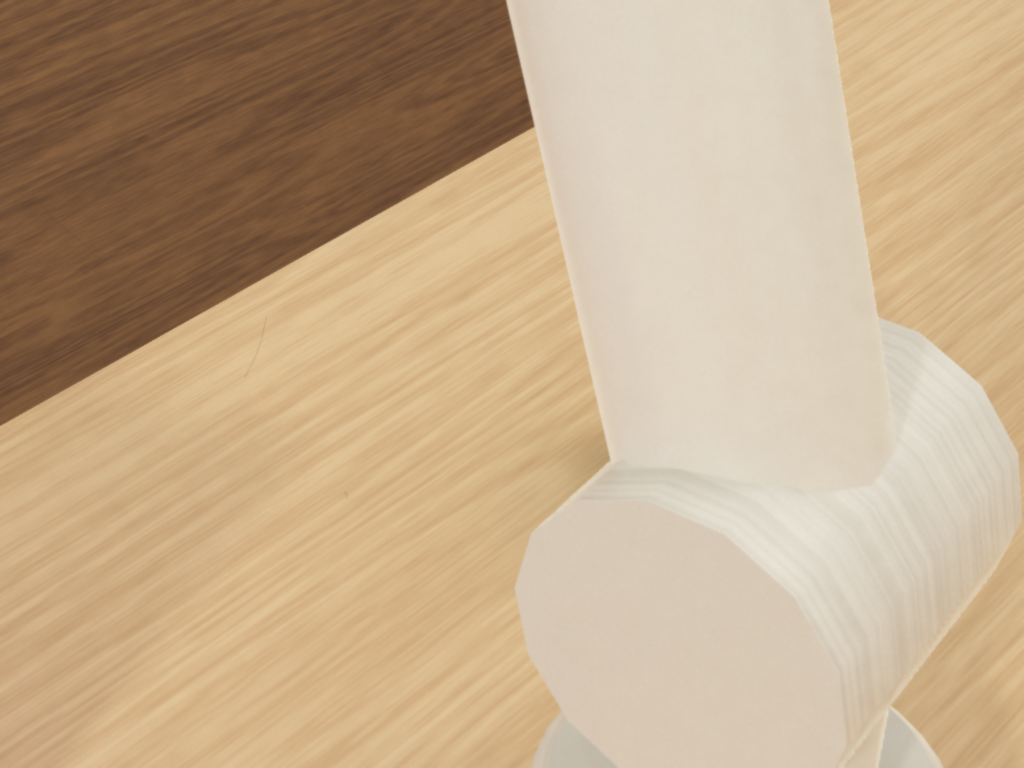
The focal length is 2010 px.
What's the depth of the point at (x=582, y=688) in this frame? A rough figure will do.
about 39 cm
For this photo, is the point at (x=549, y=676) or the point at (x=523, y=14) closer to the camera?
the point at (x=523, y=14)
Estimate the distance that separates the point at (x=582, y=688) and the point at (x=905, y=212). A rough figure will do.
about 36 cm
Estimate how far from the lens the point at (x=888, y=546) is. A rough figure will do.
about 37 cm
